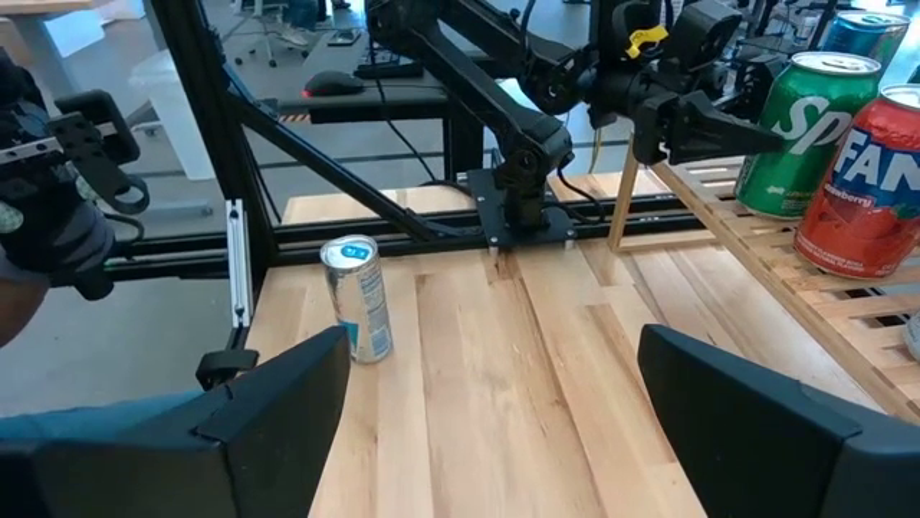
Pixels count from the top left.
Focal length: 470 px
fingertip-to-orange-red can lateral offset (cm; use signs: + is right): +26.5
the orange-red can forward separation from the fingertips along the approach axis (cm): 20.6
